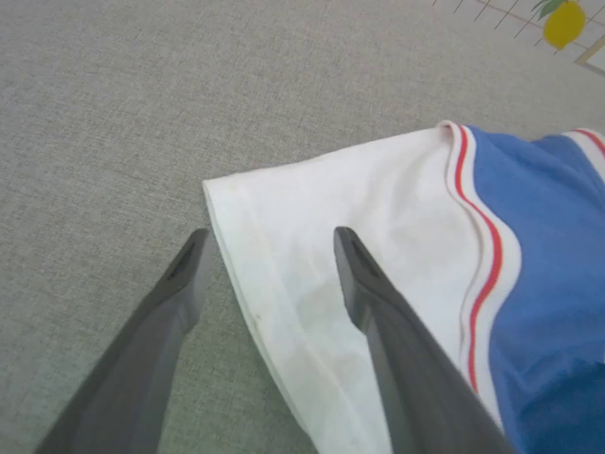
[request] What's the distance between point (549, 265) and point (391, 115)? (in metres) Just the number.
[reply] 0.11
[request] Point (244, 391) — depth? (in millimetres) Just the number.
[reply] 115
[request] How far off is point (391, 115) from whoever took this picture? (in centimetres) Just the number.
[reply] 19
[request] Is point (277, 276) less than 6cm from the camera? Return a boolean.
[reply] False
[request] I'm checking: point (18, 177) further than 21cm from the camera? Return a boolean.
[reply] False
